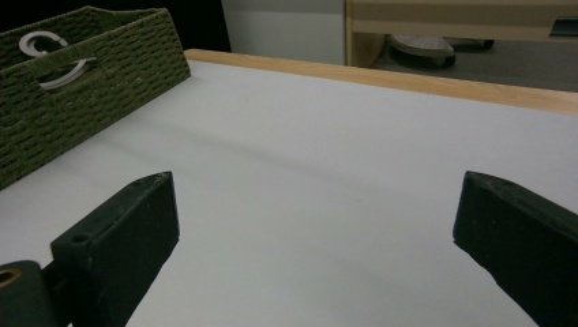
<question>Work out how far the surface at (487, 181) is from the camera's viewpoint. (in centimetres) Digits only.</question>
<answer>8.2</answer>
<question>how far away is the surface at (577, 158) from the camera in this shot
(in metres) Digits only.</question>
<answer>0.282</answer>
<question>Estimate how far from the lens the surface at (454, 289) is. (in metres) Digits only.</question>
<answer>0.207</answer>
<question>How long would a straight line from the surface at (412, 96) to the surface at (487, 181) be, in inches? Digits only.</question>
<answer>14.0</answer>
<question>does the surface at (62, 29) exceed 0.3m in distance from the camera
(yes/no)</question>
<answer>Yes</answer>
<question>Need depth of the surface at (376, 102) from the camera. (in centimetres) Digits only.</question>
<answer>40.4</answer>
